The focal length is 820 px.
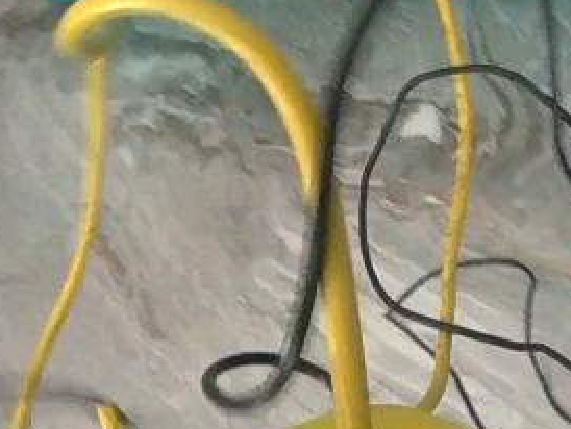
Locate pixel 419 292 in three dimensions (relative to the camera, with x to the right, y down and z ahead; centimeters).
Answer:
(5.3, 3.1, 32.3)

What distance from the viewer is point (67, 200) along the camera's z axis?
0.505 metres

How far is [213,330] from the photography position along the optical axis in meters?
0.388

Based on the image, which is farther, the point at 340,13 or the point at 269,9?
the point at 269,9

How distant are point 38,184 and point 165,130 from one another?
0.113m

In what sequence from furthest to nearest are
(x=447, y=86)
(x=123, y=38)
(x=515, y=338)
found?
1. (x=123, y=38)
2. (x=447, y=86)
3. (x=515, y=338)

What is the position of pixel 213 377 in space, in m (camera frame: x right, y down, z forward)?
(-0.030, 0.070, 0.363)

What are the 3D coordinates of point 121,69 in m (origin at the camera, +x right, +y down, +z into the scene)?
(-0.103, -0.093, 0.521)

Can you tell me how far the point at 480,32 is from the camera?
348 mm

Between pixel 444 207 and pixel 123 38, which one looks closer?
pixel 444 207

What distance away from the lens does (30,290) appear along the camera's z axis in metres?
0.495

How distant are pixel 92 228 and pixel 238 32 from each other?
39.6cm

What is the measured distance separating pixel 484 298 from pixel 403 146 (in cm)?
8.3

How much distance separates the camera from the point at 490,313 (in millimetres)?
300

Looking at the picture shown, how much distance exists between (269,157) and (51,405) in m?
0.174

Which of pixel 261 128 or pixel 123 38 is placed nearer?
pixel 261 128

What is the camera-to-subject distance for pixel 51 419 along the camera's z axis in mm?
440

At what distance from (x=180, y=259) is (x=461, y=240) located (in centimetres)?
16.0

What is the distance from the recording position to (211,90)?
45.5cm

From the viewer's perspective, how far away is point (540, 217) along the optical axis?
0.300m

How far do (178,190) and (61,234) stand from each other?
9.4cm

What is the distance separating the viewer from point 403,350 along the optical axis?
1.046 ft

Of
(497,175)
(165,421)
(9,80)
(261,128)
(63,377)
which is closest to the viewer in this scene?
(497,175)
